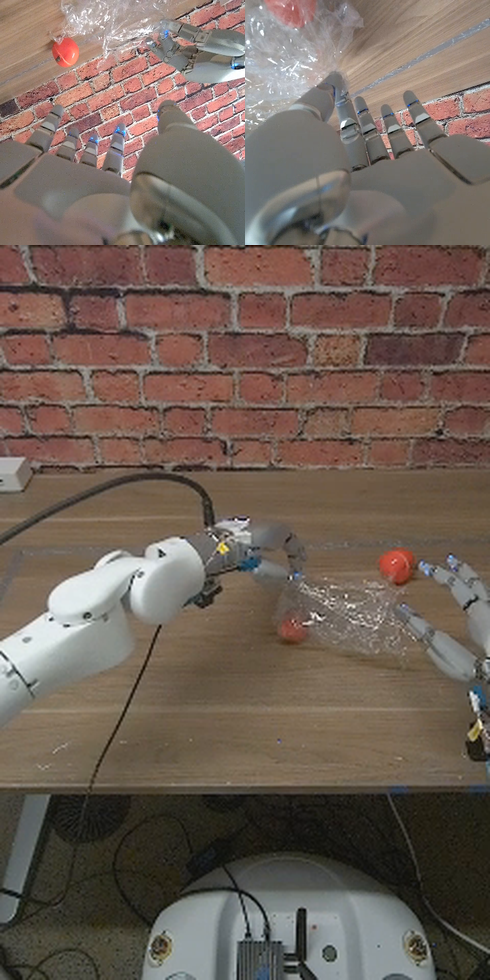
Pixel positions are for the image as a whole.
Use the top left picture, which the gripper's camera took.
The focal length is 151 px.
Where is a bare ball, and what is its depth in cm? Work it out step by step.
Location: (64, 50)
Edges: (54, 58), (77, 46)
Span in the image = sqrt((77 - 54)**2 + (58 - 46)**2) = 26 px
Actual span ~ 5.7 cm
Distance from the camera = focal length * actual span / span in the image = 151 * 5.7 / 26 = 33.1 cm
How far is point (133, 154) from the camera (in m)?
0.81
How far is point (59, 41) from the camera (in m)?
0.30
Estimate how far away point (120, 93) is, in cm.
73.0
